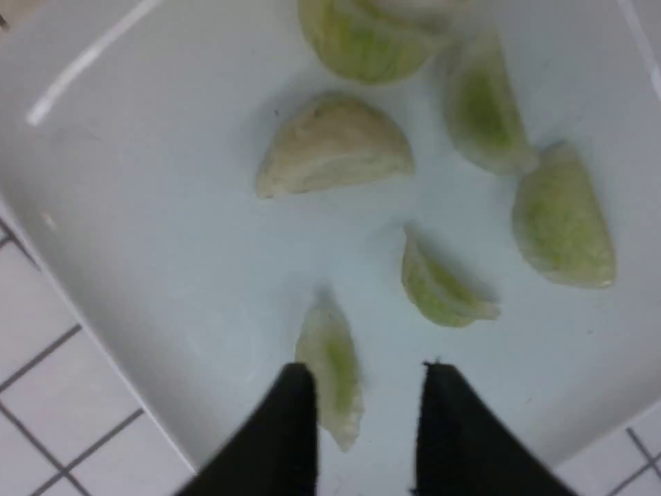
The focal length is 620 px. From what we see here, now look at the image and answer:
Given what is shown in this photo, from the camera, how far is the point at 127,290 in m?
0.23

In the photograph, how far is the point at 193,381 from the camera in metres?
0.24

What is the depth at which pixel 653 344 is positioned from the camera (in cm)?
26.1

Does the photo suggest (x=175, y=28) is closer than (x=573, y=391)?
Yes

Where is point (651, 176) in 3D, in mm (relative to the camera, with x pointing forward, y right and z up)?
(248, 130, 29)

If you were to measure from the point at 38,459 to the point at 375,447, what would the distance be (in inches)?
5.07

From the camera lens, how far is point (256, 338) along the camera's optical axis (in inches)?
9.38

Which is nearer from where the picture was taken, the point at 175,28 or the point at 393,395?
the point at 175,28

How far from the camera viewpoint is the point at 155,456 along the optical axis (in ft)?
0.81

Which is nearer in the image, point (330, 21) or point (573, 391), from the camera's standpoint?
point (330, 21)

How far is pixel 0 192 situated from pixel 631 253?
0.24 meters

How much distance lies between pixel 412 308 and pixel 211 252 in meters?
0.08

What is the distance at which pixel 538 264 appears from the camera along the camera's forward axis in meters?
0.25

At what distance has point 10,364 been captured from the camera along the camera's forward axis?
0.769 ft

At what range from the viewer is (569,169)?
238 mm

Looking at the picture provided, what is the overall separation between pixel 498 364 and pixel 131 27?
185 mm

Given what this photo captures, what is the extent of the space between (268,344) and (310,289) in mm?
26

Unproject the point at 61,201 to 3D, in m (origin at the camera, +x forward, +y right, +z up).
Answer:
(0.224, -0.094, 0.016)

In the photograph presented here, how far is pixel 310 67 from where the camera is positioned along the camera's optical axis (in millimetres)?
222

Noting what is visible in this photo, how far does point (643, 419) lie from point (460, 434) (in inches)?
8.80

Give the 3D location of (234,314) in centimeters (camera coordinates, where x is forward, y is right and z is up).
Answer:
(23.6, -3.6, -2.5)
